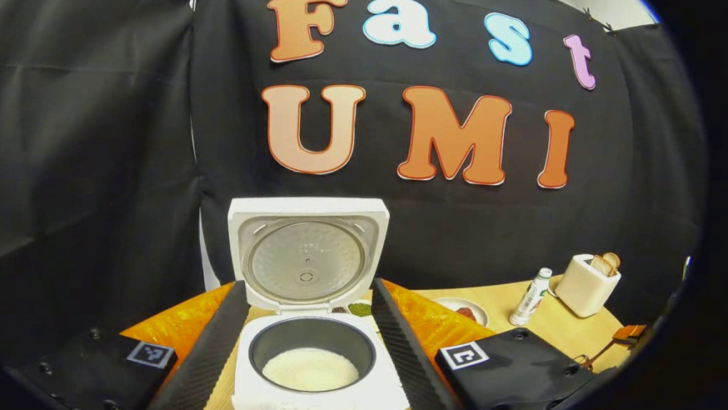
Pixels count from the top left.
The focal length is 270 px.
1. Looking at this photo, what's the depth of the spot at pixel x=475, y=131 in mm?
Somewhere near 756 millimetres.
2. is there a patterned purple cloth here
No
